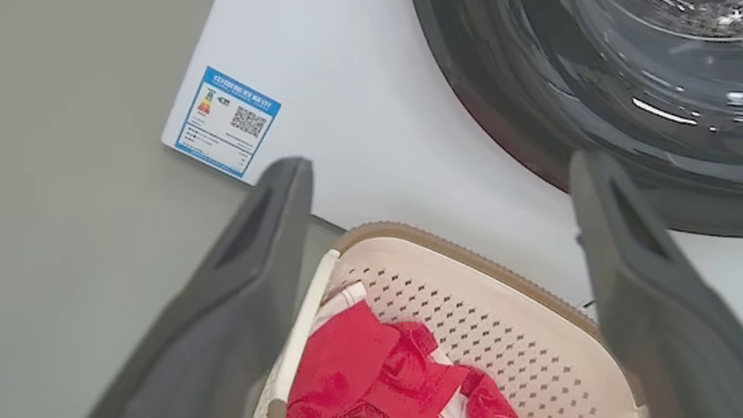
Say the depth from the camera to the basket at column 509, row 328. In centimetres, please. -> I'd estimate 56.6 centimetres.
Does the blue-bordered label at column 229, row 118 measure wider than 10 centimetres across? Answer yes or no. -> no
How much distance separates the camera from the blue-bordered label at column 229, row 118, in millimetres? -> 544 millimetres.
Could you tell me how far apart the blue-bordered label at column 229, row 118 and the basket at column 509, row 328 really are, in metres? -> About 0.295 metres.
